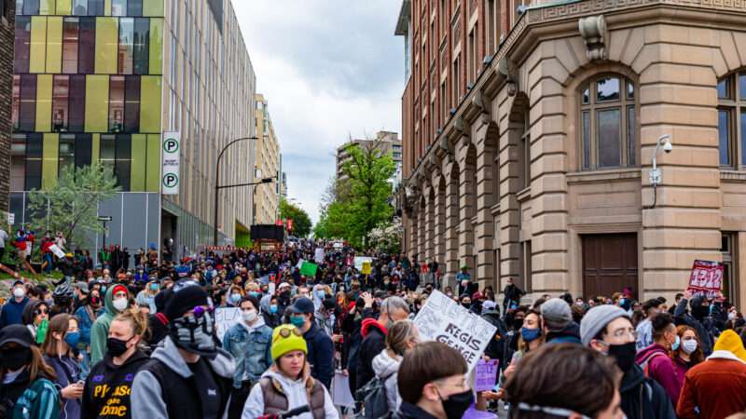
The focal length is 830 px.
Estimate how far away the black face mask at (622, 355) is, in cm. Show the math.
Opposite edges: (625, 343), (625, 372)
Physical size ≈ 16.6 cm
Apparent size = 372 − 343 = 29 px
Depth = focal length × physical size ÷ apparent size = 830 × 16.6 ÷ 29 = 475.1 cm
